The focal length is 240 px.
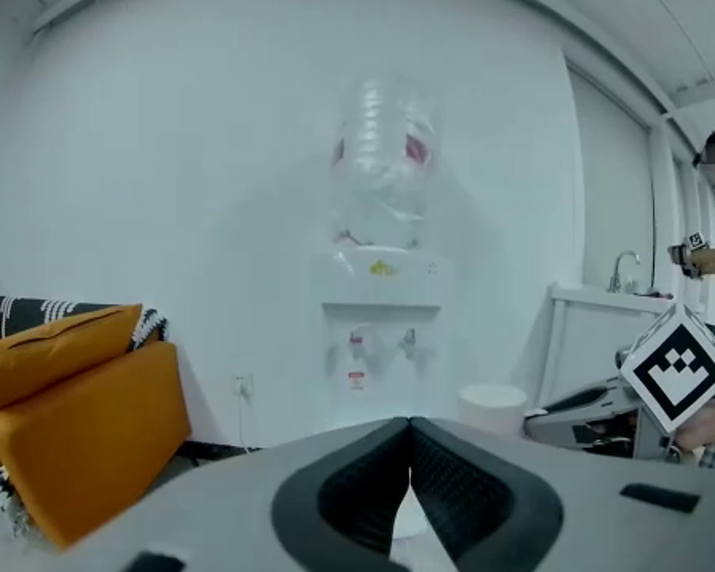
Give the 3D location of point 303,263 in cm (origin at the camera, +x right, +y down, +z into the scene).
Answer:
(-18.5, -7.6, 83.1)

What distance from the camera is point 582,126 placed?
0.998 metres

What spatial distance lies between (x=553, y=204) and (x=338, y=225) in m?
1.024

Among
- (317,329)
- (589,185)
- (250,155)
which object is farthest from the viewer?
(589,185)

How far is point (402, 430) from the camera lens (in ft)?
0.302

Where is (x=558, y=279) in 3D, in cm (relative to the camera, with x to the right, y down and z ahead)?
(93.0, -4.3, 88.4)

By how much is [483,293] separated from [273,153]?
3.122ft

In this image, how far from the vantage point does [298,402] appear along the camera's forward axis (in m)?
0.852

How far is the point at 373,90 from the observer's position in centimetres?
52.4

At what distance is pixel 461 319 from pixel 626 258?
1.080 meters

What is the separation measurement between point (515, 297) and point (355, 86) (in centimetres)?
94.6

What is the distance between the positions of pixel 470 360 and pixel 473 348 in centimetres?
5.6

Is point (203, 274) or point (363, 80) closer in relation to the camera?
point (363, 80)

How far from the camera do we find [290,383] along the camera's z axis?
848mm

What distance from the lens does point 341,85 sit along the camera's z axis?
0.813 meters

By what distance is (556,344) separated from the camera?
839mm

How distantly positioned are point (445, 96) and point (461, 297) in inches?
33.56

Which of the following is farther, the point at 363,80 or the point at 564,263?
the point at 564,263

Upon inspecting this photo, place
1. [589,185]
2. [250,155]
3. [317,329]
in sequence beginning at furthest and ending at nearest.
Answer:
[589,185] → [250,155] → [317,329]

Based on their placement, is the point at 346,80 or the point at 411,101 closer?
the point at 411,101

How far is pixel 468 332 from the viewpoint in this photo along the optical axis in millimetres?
866

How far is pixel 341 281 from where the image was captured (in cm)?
46.7

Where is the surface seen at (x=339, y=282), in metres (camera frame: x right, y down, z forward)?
(-0.034, -0.006, 0.467)
